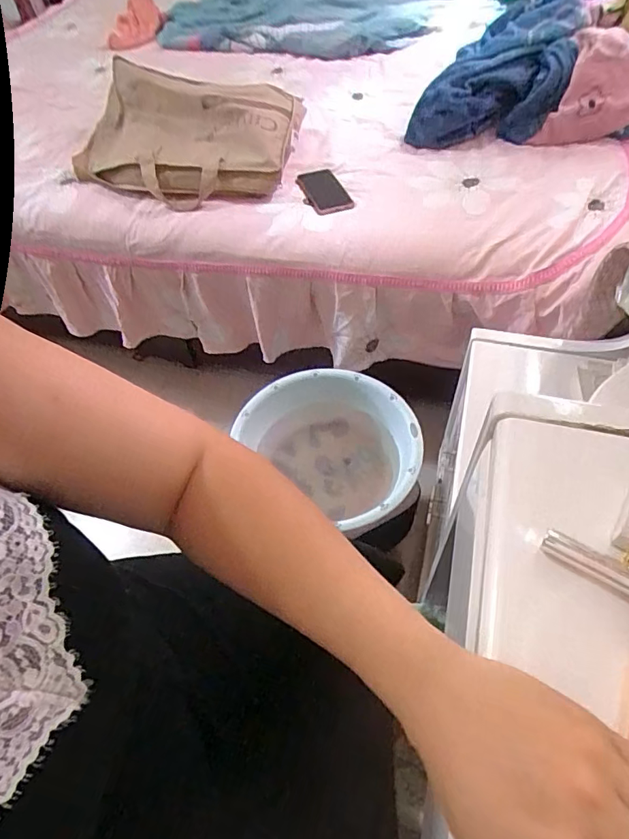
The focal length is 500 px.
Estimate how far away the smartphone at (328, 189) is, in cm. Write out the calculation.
Edge pixels: (296, 178), (354, 205)
True size parallel to the image plane ~ 13.4 cm
Apparent size = sqrt((354 - 296)**2 + (205 - 178)**2) = 64 px
Distance from the camera = focal length * true size / apparent size = 500 * 13.4 / 64 = 104.7 cm
